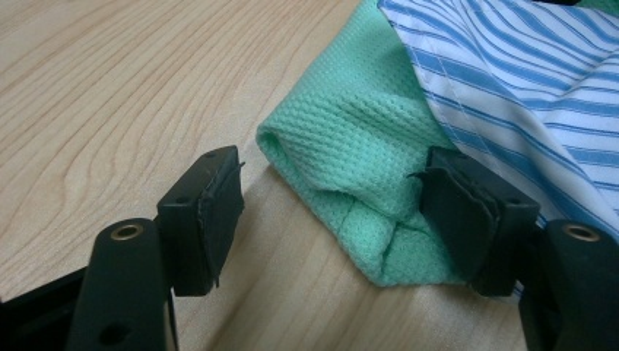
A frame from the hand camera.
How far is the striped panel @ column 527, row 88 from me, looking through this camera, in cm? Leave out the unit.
11.0
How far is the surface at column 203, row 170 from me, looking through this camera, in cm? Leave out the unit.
8.0
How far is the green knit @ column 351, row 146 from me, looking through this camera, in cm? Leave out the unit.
8.6
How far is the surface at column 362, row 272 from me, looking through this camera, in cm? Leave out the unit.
9.9
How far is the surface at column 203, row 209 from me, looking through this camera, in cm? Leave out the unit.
6.7
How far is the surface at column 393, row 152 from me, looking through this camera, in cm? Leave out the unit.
8.8
